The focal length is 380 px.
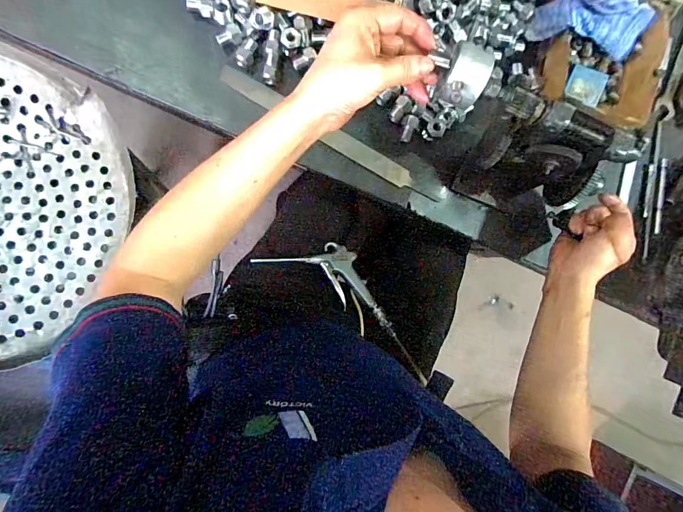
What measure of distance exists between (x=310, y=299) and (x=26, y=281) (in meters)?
0.361

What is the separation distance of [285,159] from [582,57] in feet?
1.516

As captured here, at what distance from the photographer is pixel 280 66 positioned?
0.445 m

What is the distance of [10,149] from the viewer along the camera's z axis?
468mm

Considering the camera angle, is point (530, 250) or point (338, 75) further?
point (530, 250)

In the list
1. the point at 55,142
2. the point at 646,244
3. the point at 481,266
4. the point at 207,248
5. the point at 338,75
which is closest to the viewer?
the point at 338,75

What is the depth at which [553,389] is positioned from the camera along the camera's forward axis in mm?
437

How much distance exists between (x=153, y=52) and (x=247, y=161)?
255mm

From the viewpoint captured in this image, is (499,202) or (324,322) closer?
(499,202)

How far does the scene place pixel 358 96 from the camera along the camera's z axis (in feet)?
0.982

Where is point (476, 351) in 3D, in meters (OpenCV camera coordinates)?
(0.414, 0.293, 1.171)

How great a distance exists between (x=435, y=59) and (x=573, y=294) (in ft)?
0.996

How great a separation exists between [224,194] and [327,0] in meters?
0.244

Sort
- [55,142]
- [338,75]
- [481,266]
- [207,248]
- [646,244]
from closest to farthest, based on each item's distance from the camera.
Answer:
[338,75]
[207,248]
[55,142]
[646,244]
[481,266]

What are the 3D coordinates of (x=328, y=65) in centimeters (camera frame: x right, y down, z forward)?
(-1.0, -14.5, 28.9)

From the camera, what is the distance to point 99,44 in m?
0.439

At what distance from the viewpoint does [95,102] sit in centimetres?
45.1

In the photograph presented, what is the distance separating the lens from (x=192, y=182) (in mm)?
315

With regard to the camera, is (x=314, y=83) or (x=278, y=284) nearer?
(x=314, y=83)

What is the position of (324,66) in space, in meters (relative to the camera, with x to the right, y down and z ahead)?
(-0.013, -0.144, 0.289)

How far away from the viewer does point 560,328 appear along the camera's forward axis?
1.443 feet

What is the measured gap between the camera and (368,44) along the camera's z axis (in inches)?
11.53

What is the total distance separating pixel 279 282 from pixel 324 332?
0.338ft
